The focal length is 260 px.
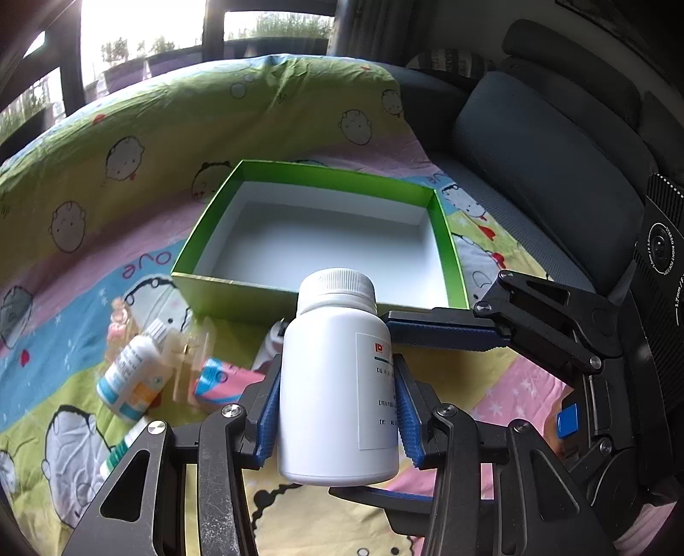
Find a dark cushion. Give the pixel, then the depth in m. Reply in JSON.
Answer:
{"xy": [547, 171], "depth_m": 0.477}

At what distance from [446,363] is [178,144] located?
19.70 inches

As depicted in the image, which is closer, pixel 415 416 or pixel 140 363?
pixel 415 416

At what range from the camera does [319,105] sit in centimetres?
41.9

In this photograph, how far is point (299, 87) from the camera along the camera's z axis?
388 millimetres

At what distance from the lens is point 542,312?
10.3 centimetres

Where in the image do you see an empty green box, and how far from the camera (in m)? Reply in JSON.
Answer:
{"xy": [240, 188], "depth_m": 0.324}

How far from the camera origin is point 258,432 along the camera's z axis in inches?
2.74

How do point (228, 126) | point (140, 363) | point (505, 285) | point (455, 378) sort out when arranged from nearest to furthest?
point (505, 285), point (140, 363), point (455, 378), point (228, 126)

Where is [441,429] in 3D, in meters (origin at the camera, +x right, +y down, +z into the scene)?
(0.032, 0.043, 0.071)

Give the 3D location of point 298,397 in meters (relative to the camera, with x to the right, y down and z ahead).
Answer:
(-0.014, 0.034, 0.081)

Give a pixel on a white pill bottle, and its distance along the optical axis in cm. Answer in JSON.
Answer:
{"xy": [338, 385], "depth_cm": 8.0}

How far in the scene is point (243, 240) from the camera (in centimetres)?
32.2

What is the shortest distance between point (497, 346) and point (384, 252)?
0.826 feet

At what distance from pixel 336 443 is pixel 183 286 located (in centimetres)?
20.5

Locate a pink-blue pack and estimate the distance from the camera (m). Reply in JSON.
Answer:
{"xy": [222, 381], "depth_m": 0.178}

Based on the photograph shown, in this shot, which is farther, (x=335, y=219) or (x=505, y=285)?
(x=335, y=219)

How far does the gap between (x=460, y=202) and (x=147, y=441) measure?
1.898ft

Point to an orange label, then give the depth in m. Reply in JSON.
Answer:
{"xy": [145, 391], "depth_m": 0.170}

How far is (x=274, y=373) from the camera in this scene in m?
0.10

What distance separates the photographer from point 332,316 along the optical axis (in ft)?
0.31

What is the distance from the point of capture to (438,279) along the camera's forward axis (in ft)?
0.96
